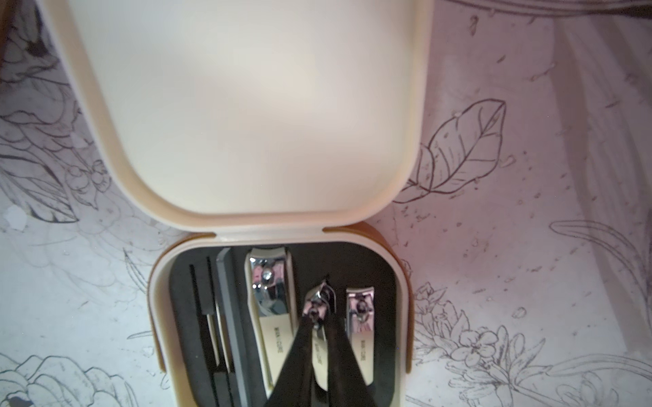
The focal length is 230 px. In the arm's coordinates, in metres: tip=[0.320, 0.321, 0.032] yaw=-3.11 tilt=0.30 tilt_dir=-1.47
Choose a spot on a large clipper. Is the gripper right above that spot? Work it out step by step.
Large clipper: pixel (272, 292)
Where the gripper would land: (322, 328)
Offset right in the image ≈ -0.020 m
Offset up in the image ≈ 0.015 m
Image right, in the arm's axes = (cos(yaw), sin(yaw)) = (cos(-3.11), sin(-3.11)) = (-1.000, -0.032)
Image up, in the arm's axes = (-sin(yaw), cos(yaw)) = (0.032, -1.000)
Move = offset right × image right + offset up × image up = -0.020 × (-1.000, -0.032) + 0.015 × (0.032, -1.000) = (0.020, -0.014) m
New position = tip + move = (0.320, 0.321) + (0.020, -0.014) = (0.340, 0.307) m
Length of the move = √(0.020² + (-0.014)²) = 0.024 m
Lined up (within 0.02 m)? 0.024 ≥ 0.02, so no
